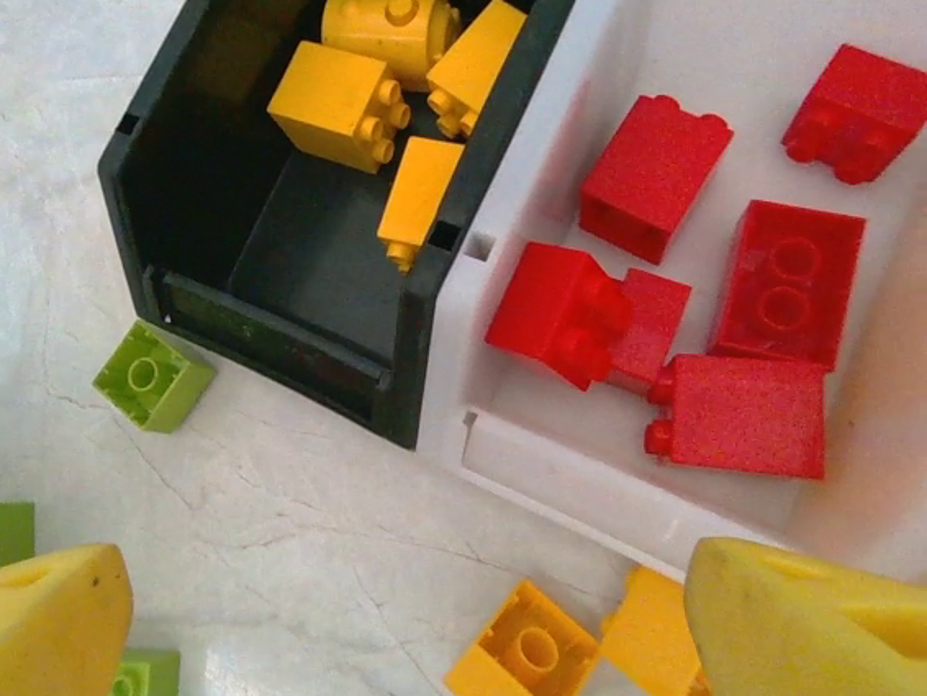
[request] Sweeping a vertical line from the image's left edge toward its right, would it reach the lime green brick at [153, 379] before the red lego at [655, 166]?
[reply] yes
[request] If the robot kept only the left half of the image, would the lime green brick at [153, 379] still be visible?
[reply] yes
